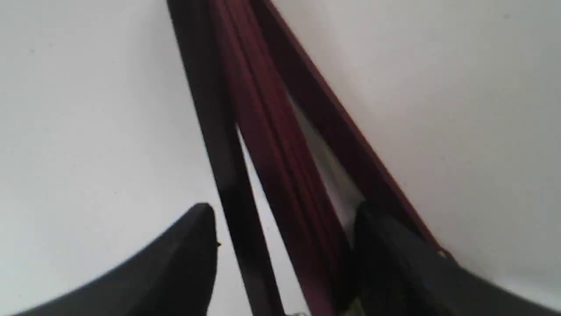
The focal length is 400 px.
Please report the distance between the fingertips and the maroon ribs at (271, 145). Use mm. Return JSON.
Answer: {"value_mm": 33}
